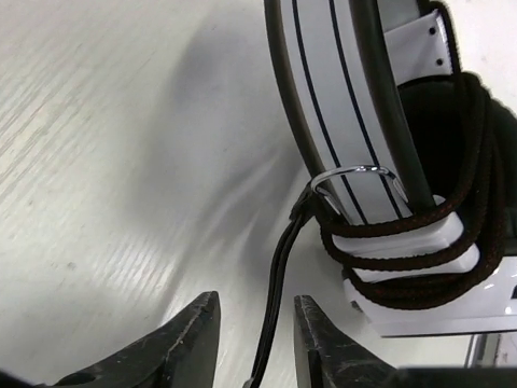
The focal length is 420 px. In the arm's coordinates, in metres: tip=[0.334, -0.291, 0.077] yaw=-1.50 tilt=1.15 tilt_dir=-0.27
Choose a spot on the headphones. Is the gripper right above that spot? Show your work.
Headphones: pixel (409, 241)
Where the gripper would land: (182, 307)
Offset right in the picture ~ 0.039 m
Offset up in the picture ~ 0.021 m
Picture right, in the arm's axes = (cos(yaw), sin(yaw)) = (cos(-1.50), sin(-1.50)) = (0.071, -0.997)
Picture up, in the arm's axes = (-sin(yaw), cos(yaw)) = (0.997, 0.071)
Move = offset right * picture right + offset up * picture up = 0.039 * (0.071, -0.997) + 0.021 * (0.997, 0.071) = (0.024, -0.037) m
Target = tip + move = (0.334, -0.291) + (0.024, -0.037) = (0.358, -0.328) m
Length of the move = sqrt(0.024**2 + (-0.037)**2) = 0.044 m
Lined up (within 0.02 m)? 0.044 >= 0.02, so no
